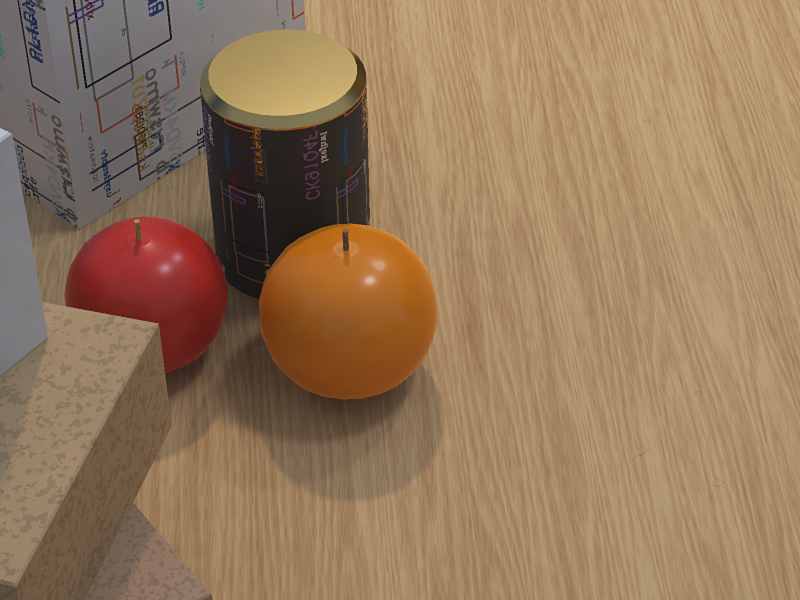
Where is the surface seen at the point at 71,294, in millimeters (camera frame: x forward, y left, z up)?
(850, 143, 2)

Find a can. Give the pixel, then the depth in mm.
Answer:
[282,146], 846 mm

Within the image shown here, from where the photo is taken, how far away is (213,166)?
877 mm

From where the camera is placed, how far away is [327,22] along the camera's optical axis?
108.9cm

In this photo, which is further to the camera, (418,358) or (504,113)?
(504,113)

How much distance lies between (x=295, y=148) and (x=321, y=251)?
0.049 m

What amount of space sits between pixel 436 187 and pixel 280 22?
0.119 metres

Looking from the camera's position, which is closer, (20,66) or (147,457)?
(147,457)

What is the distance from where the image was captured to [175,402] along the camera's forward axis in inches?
34.11

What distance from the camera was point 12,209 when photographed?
26.79 inches

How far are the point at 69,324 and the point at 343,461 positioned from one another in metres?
0.157

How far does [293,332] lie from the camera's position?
0.825m

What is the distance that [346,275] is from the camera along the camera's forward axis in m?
0.822

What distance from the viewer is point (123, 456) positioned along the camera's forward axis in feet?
2.368

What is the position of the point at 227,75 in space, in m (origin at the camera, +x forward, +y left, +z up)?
(0.863, 0.076, 0.099)

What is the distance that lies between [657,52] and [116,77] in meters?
0.309

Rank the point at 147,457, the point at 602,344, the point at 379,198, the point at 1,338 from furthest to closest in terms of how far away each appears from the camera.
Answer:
the point at 379,198 → the point at 602,344 → the point at 147,457 → the point at 1,338

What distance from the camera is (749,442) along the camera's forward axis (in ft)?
2.772
